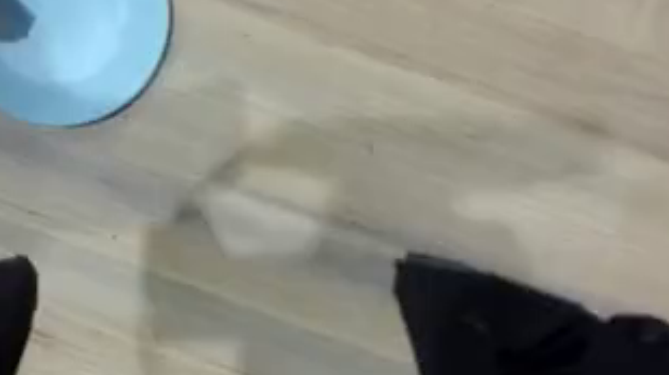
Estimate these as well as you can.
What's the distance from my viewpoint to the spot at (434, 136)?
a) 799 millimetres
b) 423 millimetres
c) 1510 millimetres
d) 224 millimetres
b
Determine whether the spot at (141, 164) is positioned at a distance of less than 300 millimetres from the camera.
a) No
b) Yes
a
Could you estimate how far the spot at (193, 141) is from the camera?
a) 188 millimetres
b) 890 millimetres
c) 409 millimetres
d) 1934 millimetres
c
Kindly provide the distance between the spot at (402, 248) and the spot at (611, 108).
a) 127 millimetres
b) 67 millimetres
a
